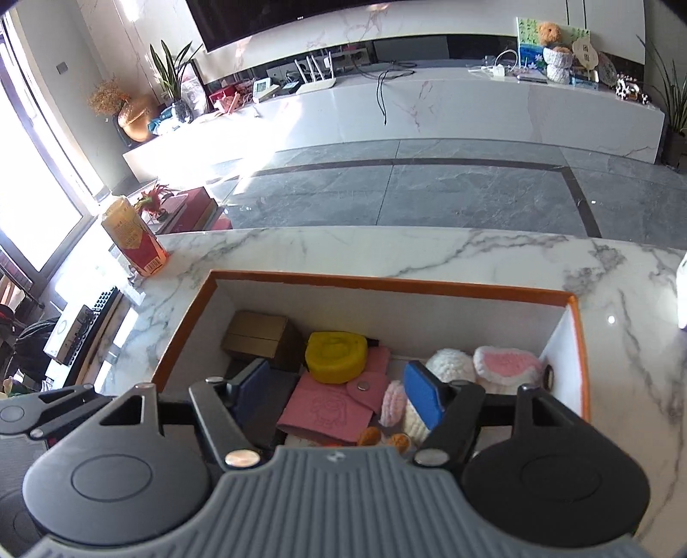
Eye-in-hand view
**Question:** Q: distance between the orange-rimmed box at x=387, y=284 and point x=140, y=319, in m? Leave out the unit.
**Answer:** 0.407

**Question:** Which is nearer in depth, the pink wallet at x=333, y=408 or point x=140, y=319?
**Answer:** pink wallet at x=333, y=408

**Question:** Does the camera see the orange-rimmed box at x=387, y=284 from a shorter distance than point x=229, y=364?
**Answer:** Yes.

